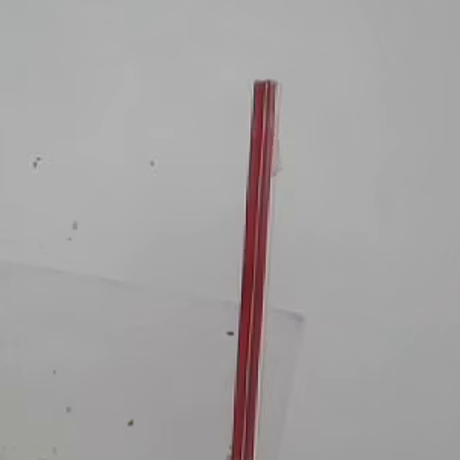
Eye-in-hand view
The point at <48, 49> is 0.0 cm above the table.
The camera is 34.4 cm above the table.
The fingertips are 22.6 cm off the table.
